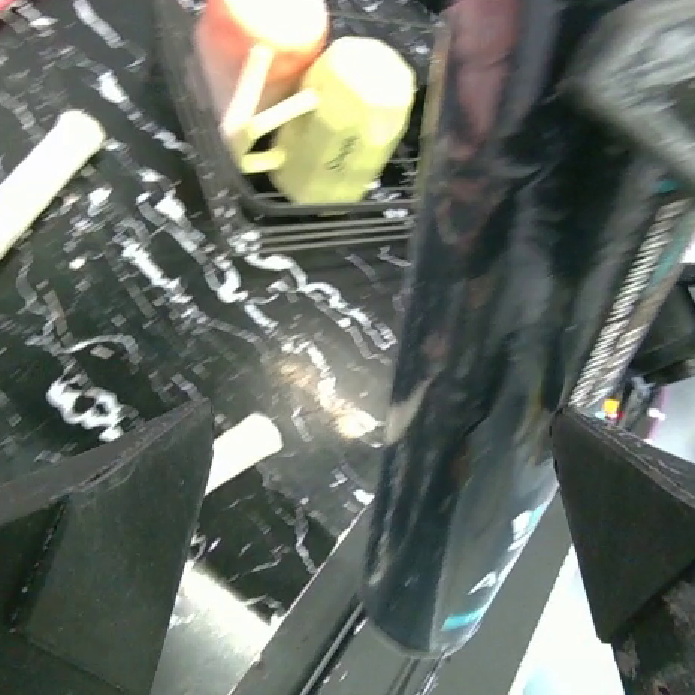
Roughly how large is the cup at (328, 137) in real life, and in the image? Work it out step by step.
Actual size ~ 13.0 cm
Opposite edges: (277, 185), (407, 65)
Size in pixels = sqrt((407 - 277)**2 + (185 - 65)**2) = 177 px
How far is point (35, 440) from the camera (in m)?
0.335
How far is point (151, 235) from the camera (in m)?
0.416
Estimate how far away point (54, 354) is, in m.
0.357
